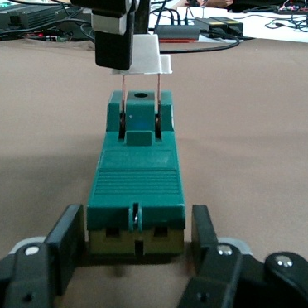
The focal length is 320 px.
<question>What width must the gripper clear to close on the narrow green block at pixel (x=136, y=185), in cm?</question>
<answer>4.3</answer>
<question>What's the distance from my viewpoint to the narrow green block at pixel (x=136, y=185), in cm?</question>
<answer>15.3</answer>
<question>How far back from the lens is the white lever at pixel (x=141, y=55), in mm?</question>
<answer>217</answer>
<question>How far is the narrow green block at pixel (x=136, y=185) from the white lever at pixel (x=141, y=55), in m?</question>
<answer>0.096</answer>
